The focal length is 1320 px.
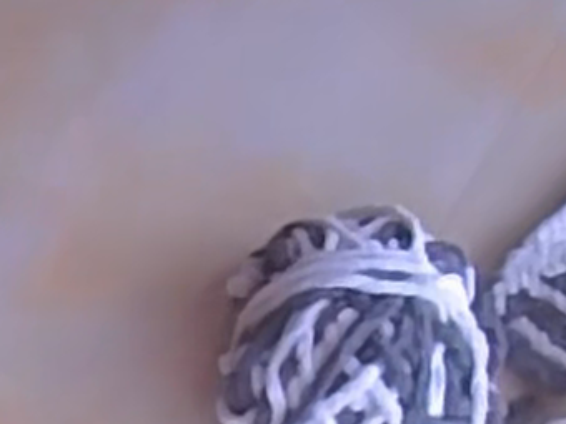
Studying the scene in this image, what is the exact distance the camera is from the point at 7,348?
2.344 ft

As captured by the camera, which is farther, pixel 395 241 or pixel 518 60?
pixel 518 60

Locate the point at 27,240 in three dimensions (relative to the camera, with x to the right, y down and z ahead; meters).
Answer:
(-0.148, 0.017, 0.757)

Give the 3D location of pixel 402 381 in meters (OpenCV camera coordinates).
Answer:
(0.056, 0.080, 0.627)

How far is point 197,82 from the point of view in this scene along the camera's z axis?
81.4 cm

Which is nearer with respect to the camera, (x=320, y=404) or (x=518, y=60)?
(x=320, y=404)

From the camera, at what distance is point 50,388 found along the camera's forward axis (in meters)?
0.700

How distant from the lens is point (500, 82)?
811 millimetres

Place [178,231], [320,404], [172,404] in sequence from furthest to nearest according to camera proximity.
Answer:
[178,231] → [172,404] → [320,404]

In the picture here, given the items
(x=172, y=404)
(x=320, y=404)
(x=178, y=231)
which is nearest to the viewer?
(x=320, y=404)

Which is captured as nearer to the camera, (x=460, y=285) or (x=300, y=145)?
(x=460, y=285)

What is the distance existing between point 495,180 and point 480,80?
68 millimetres

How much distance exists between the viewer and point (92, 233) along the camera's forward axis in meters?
0.763

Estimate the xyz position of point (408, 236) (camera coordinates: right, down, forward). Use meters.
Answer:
(0.063, 0.013, 0.671)

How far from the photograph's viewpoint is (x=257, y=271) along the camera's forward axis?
0.696 metres

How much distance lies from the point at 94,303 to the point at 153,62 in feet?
0.563

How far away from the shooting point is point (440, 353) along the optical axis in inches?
25.09

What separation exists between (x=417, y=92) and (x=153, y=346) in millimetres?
230

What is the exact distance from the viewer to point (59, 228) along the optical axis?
762 mm

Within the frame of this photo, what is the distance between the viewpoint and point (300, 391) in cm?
63.1

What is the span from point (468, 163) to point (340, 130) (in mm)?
78

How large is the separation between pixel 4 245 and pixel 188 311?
118mm

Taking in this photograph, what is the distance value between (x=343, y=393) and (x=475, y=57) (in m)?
0.281
